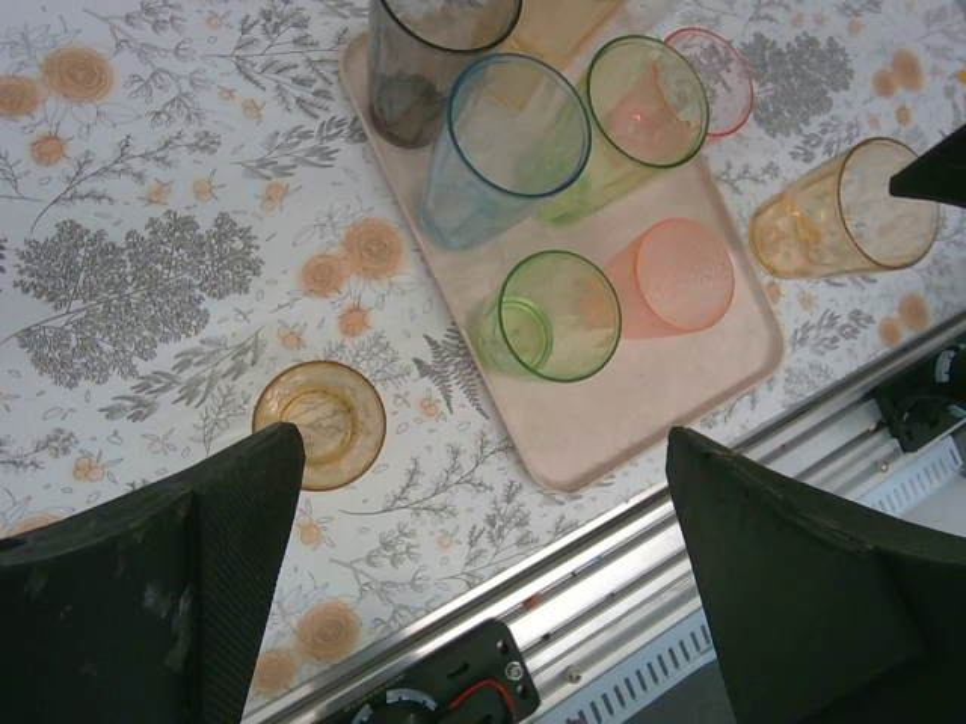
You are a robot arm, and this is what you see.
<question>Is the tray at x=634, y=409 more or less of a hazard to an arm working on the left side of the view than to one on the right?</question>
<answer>Less.</answer>
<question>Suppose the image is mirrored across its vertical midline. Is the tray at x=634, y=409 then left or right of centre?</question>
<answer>Left.</answer>
